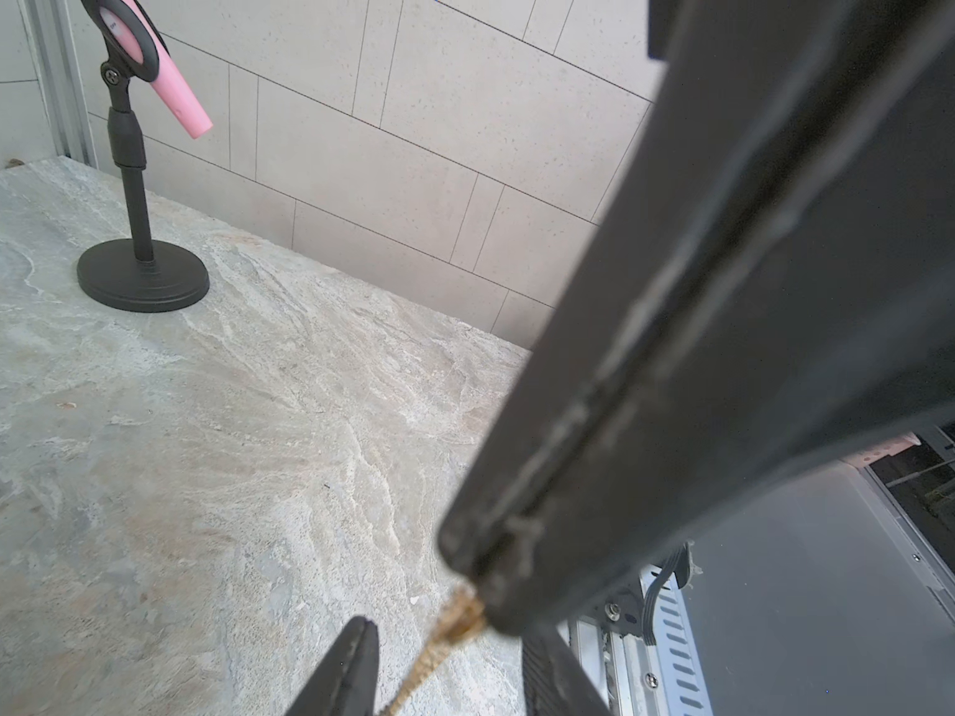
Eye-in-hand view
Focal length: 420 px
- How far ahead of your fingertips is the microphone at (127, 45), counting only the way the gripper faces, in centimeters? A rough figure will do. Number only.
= 32
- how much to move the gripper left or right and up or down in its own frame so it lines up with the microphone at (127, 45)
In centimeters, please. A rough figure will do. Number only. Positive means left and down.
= +24, -16
